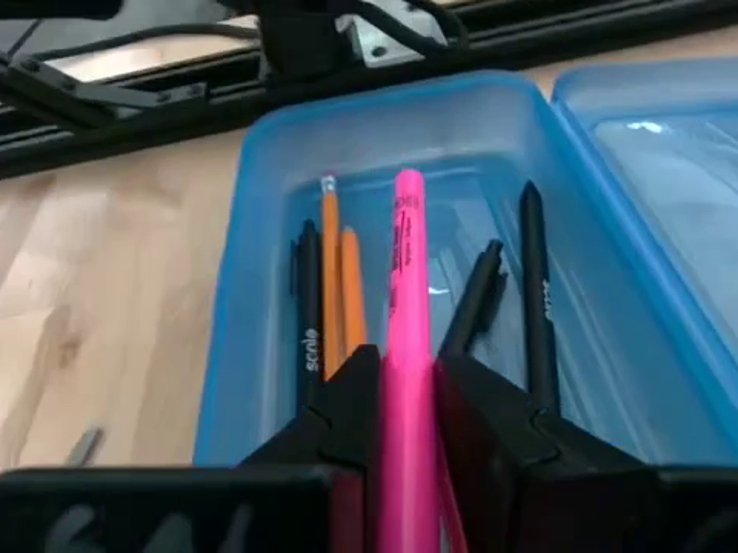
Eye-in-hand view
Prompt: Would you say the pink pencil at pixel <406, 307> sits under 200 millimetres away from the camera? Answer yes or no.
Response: yes

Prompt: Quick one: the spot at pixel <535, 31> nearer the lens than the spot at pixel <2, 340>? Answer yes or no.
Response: no

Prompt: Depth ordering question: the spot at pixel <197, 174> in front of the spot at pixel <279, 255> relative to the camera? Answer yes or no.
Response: no

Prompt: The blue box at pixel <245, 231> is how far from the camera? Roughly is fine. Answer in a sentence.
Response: The blue box at pixel <245, 231> sits about 211 millimetres away.

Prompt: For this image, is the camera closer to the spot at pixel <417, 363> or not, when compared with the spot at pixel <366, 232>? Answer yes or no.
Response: yes

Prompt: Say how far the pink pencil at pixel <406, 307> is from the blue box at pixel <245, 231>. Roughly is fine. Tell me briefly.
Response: roughly 119 millimetres

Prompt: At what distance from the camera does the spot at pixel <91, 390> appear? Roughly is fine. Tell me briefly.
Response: Close to 197 millimetres.

